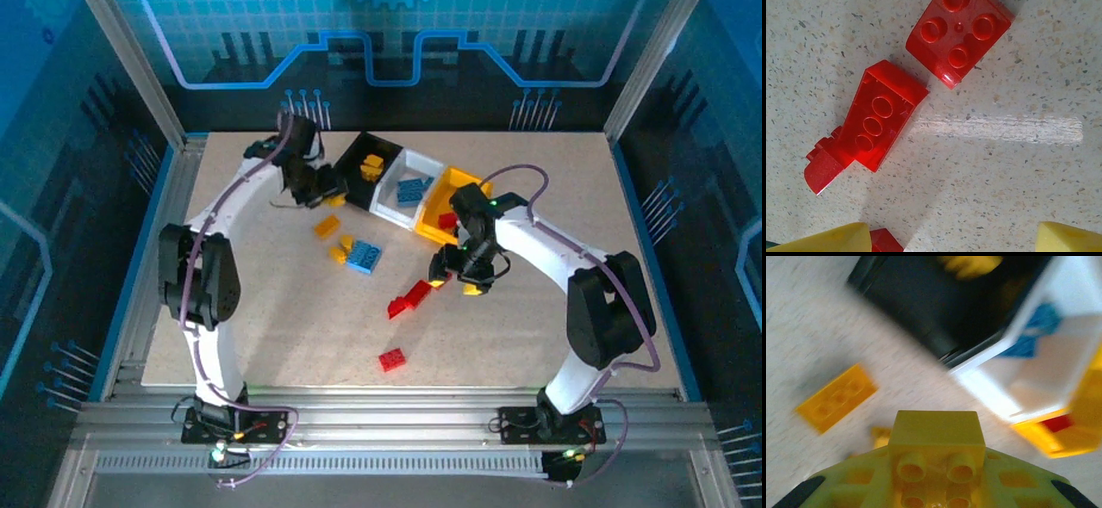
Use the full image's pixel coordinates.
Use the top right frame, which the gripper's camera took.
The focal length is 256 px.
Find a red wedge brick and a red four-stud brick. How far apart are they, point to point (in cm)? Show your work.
Red wedge brick: at (872, 124), depth ~ 14.8 cm
Red four-stud brick: at (959, 32), depth ~ 10.7 cm
Difference across the image ~ 6.1 cm
Depth difference = 14.8 - 10.7 = 4.1 cm
Total distance = sqrt(difference across the image**2 + depth difference**2) = sqrt(6.1**2 + 4.1**2) = 7.3 cm
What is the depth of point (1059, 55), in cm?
11.9
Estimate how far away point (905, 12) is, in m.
0.13
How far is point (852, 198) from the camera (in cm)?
23.2
